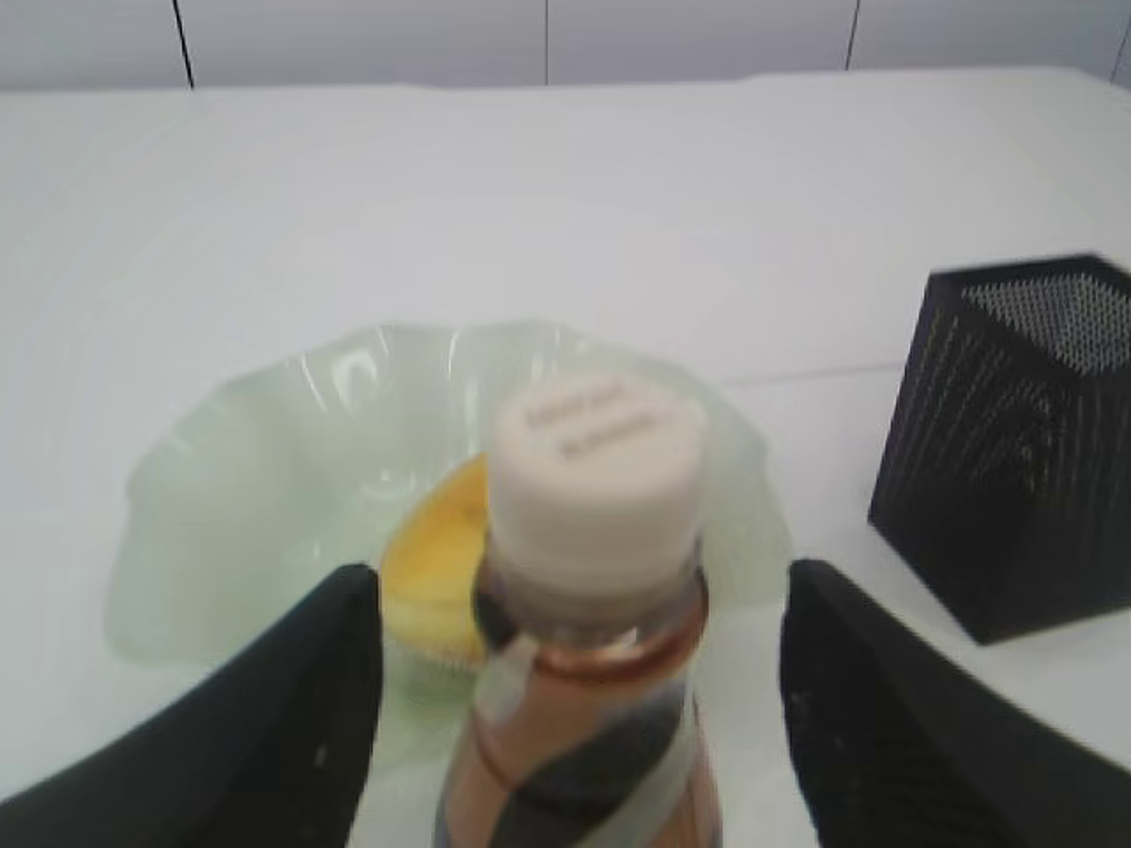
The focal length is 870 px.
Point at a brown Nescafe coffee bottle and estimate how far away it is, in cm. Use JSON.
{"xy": [578, 755], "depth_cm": 11.7}
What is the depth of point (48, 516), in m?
0.348
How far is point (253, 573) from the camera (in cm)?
30.3
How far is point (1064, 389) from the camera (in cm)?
25.1
